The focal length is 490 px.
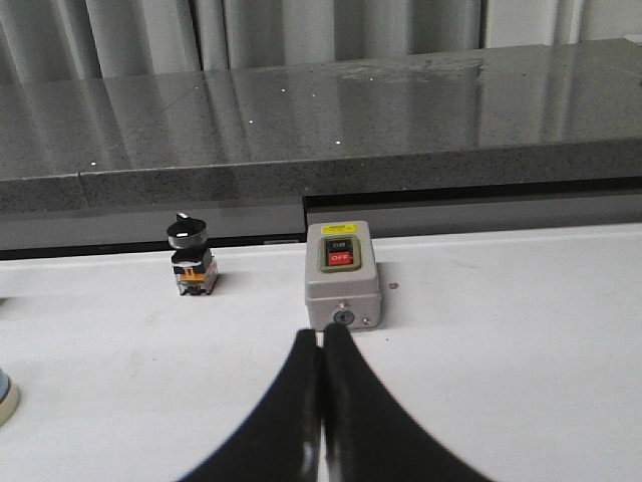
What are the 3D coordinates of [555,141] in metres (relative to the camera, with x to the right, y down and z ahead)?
(0.213, -0.082, 0.457)

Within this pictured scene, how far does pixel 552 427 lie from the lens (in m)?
0.290

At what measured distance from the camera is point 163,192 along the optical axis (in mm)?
486

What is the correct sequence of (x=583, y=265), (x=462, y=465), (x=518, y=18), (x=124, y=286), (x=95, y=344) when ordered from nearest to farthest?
(x=462, y=465), (x=95, y=344), (x=583, y=265), (x=124, y=286), (x=518, y=18)

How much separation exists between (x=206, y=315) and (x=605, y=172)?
385mm

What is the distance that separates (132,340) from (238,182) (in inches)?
6.81

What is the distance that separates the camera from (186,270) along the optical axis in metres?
0.431

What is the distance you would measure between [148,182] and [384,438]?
0.456 meters

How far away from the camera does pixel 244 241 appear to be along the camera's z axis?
1.712 ft

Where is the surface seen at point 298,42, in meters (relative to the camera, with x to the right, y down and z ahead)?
(-0.049, -0.345, 0.908)

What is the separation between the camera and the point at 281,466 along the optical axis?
0.063m

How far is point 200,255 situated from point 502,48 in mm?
730

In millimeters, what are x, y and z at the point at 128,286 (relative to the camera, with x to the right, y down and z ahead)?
(-188, 54, 473)

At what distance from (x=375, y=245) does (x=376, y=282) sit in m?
0.131

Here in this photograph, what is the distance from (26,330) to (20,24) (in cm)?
71.9

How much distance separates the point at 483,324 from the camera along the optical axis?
0.376 metres

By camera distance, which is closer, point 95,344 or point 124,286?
point 95,344

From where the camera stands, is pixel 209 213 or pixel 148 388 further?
pixel 209 213

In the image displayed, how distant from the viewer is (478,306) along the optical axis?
395 mm

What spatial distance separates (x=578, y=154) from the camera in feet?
1.485

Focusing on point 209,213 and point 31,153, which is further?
point 31,153

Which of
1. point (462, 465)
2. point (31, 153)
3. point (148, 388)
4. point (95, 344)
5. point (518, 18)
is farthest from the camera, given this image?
point (518, 18)

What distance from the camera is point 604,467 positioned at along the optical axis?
0.264m
